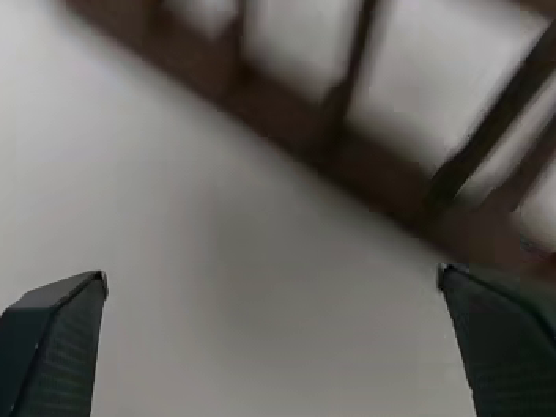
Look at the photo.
The point at column 298, row 77 is more remote from the camera than the point at column 175, row 318 by 0.034m.
The point at column 111, row 213 and the point at column 96, row 243 are 0.012m apart.
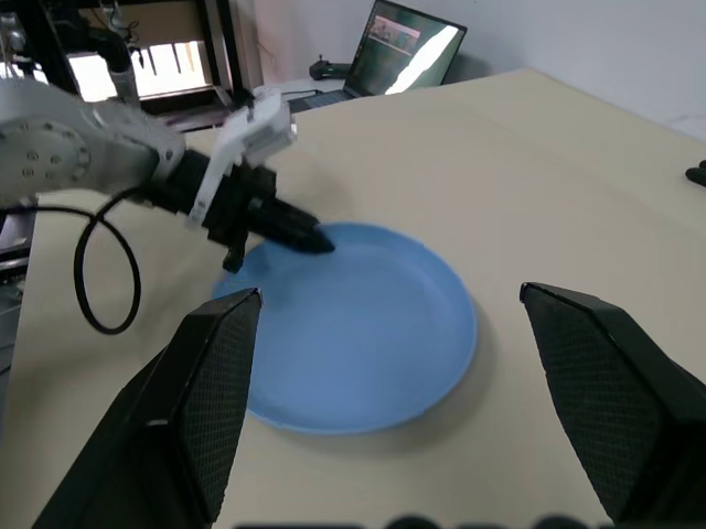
The point at column 453, row 203 is more remote from the camera than the point at column 416, row 278 by 0.086m.
The point at column 368, row 266 and the point at column 453, row 203 are 0.132m apart.
